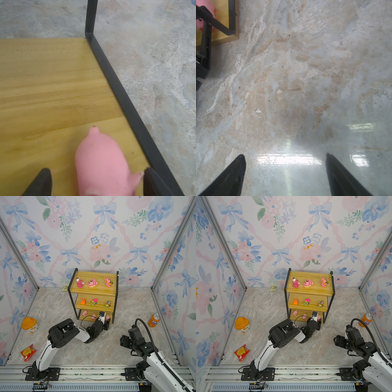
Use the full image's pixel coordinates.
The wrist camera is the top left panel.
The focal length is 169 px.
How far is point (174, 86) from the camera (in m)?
0.209
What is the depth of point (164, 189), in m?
0.075
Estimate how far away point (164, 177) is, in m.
0.116
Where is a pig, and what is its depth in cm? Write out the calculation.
Pixel: (105, 186)
Edges: (77, 176), (142, 176)
Size in pixels = 142 - 77 = 65 px
Physical size: about 3.5 cm
Distance = focal length * physical size / size in pixels = 169 * 3.5 / 65 = 9.1 cm
